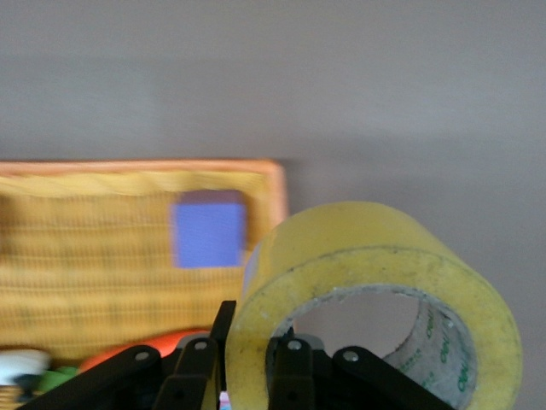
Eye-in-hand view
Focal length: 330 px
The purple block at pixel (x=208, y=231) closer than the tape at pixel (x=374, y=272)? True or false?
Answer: False.
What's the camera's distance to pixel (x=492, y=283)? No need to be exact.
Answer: ~42 centimetres.
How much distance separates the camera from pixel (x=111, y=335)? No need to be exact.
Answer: ~37 centimetres.
